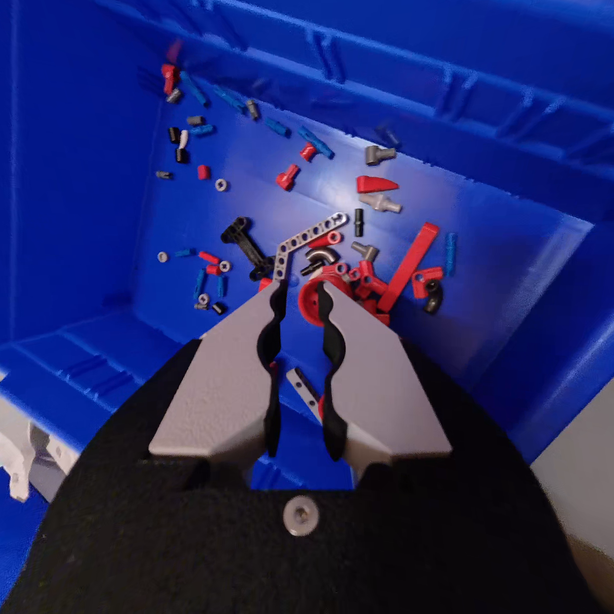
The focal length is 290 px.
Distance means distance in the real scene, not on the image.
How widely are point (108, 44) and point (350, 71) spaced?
0.143 meters

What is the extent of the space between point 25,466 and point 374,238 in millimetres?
392

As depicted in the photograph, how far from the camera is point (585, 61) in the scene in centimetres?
7.0

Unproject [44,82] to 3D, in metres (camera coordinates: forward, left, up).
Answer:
(0.146, 0.129, 0.110)

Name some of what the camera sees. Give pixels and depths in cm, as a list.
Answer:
- long red beam (411, 264): 16.6 cm
- red wheel (307, 304): 18.1 cm
- black beam (245, 245): 19.6 cm
- blue bin (68, 155): 16.7 cm
- grey bent beam (305, 236): 18.6 cm

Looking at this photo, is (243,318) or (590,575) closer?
(243,318)

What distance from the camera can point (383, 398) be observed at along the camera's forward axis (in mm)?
76

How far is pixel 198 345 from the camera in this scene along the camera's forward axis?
0.093 metres

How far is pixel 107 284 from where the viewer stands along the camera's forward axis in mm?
224

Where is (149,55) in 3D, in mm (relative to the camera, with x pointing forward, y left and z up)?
(179, 95, 150)

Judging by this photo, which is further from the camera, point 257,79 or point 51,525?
point 257,79

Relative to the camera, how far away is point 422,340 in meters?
0.180

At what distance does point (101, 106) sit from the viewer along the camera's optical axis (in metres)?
0.171

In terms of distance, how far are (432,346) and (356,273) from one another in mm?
64

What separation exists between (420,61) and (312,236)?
3.91 inches

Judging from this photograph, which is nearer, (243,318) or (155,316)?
(243,318)

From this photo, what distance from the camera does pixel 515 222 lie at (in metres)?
0.154

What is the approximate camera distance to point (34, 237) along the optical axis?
170 millimetres
